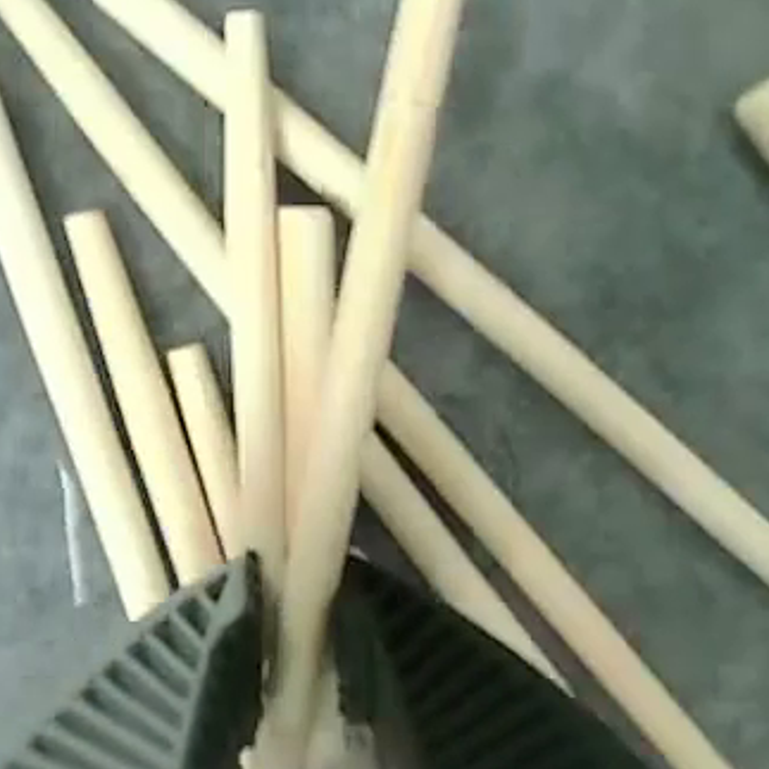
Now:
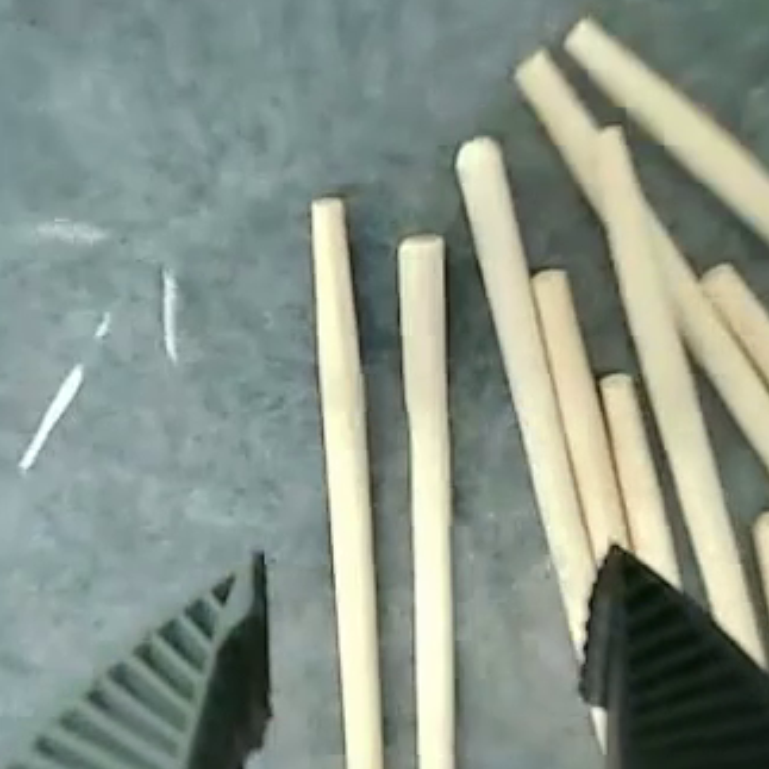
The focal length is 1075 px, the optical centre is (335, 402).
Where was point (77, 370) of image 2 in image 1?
out of view
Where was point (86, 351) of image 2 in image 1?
out of view
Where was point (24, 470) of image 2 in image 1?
out of view
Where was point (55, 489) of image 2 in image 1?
out of view
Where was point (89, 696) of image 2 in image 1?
on the gripper
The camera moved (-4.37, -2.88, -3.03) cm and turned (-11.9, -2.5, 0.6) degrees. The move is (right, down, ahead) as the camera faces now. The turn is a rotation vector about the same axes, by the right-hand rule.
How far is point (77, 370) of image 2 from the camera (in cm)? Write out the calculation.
In image 1: out of view, so can't triangulate
Estimated depth: about 13.6 cm
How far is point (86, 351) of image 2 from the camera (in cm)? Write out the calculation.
In image 1: out of view, so can't triangulate
Estimated depth: about 13.5 cm
